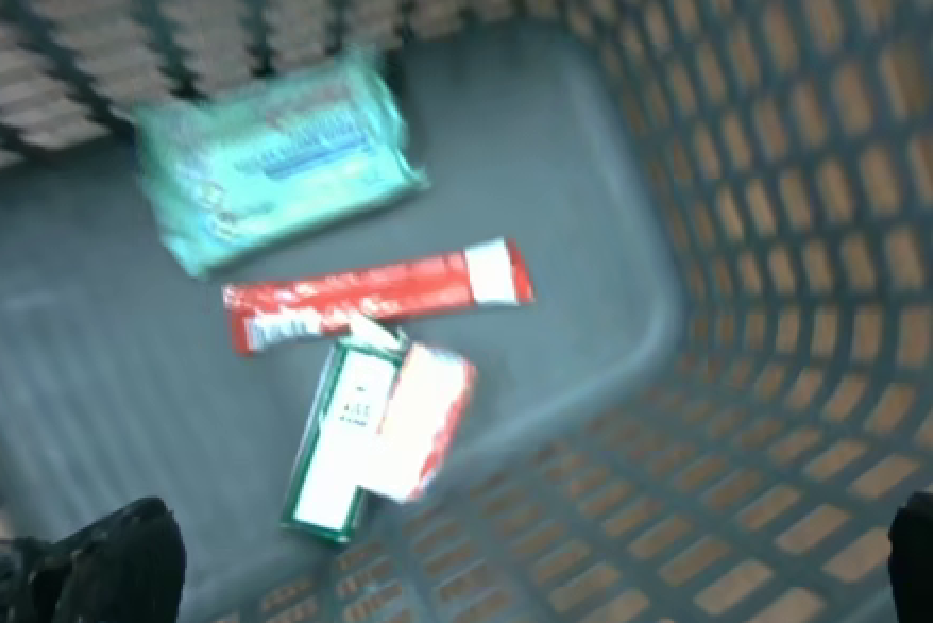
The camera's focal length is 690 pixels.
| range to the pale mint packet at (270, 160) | 0.319 m |
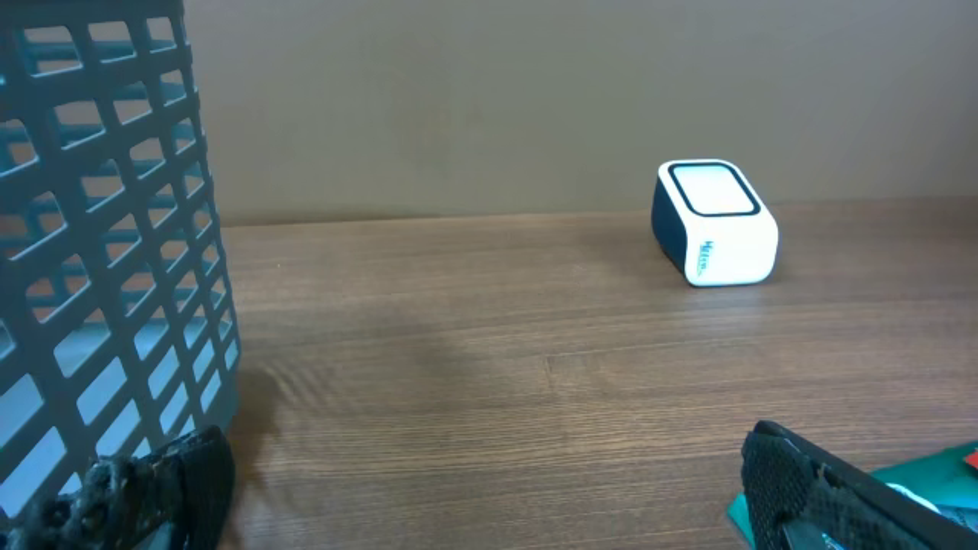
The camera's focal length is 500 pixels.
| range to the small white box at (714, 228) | 0.450 m |
